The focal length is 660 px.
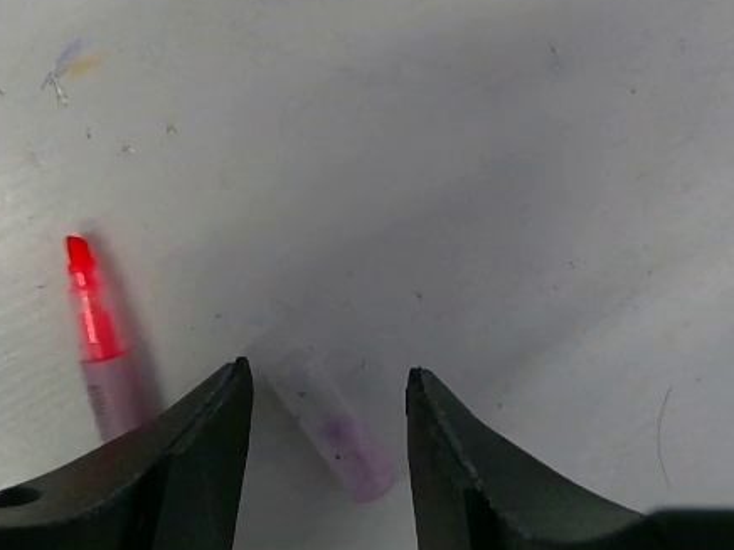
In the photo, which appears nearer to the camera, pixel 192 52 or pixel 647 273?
pixel 192 52

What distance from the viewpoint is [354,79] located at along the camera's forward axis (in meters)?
0.149

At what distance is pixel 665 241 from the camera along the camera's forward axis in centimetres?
17.7

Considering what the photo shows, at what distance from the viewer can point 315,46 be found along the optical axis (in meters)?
0.145

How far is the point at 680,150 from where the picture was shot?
6.86 inches

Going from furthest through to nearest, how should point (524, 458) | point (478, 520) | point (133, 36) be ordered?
point (133, 36)
point (524, 458)
point (478, 520)

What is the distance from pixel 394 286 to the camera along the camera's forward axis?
0.515 feet

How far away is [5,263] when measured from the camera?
13.3 centimetres

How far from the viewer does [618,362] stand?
177 millimetres

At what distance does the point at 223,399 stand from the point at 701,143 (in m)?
0.140

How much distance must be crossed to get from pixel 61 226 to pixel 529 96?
11.0 cm

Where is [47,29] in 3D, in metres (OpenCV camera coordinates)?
(-0.063, -0.049, 0.131)

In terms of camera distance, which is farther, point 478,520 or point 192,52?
point 192,52

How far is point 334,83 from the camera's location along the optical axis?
0.484 feet

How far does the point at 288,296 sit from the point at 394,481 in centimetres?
5.5

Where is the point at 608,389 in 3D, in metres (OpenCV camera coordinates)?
(0.065, 0.031, 0.177)

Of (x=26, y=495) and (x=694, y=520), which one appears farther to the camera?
(x=26, y=495)

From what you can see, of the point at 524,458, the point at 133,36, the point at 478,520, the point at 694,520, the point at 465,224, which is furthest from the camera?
the point at 465,224

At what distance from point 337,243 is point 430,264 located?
0.92 inches

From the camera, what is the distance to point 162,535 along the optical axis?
0.081 m

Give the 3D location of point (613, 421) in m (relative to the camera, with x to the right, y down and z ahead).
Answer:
(0.067, 0.040, 0.179)

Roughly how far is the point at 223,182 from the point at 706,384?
14.4 centimetres

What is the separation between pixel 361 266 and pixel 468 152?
3.7 centimetres
